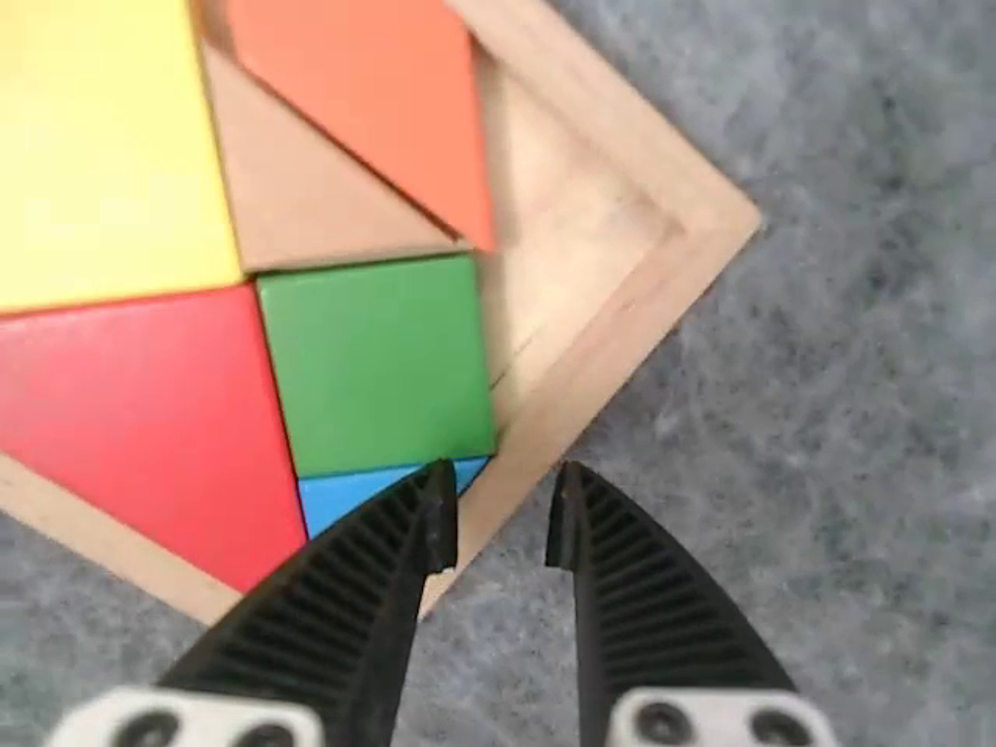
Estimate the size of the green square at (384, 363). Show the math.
Actual size ≈ 3.5 cm
Endpoints: (276, 377), (483, 352)
Size in pixels = sqrt((483 - 276)^2 + (377 - 352)^2) = 209 px
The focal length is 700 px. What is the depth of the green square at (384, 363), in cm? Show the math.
Depth = focal length * actual size / size in pixels = 700 * 3.5 / 209 = 11.7 cm
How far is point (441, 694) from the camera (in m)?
0.15
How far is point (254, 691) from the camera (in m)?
0.08
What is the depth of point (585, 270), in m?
0.13
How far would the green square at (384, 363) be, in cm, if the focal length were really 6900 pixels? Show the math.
Depth = focal length * actual size / size in pixels = 6900 * 3.5 / 209 = 115.6 cm
